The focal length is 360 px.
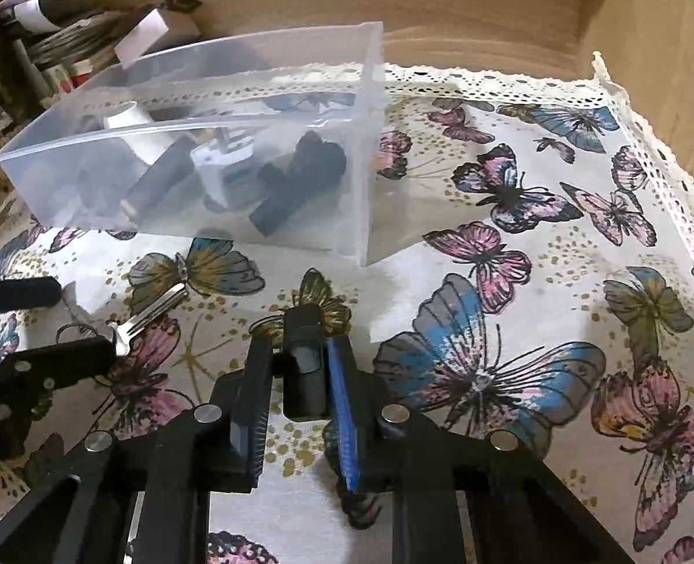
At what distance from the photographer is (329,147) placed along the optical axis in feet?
0.403

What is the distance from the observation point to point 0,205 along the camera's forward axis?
9.82 inches

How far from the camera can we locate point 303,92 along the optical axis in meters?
0.289

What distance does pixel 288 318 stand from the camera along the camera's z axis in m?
0.134

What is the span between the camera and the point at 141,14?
245 mm

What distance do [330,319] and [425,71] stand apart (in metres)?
0.254

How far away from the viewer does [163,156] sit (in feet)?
0.447

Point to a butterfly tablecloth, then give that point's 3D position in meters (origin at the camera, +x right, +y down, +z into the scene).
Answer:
(508, 339), at (0.069, 0.025, 0.139)

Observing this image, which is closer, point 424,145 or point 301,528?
point 301,528

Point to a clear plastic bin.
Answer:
[364,177]

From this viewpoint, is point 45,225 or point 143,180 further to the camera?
point 45,225

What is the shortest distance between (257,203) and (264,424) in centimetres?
10.3

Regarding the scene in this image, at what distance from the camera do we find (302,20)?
1.007 ft

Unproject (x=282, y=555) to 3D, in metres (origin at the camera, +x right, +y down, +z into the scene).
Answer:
(-0.017, 0.092, 0.092)

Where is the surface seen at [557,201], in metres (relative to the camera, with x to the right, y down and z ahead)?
(0.132, -0.046, 0.188)

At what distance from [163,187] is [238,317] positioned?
0.075 meters

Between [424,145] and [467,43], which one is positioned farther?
[467,43]

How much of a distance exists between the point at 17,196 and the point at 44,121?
127mm

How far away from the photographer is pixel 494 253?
16.8cm

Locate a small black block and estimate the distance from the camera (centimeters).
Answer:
(303, 356), 11.4 centimeters
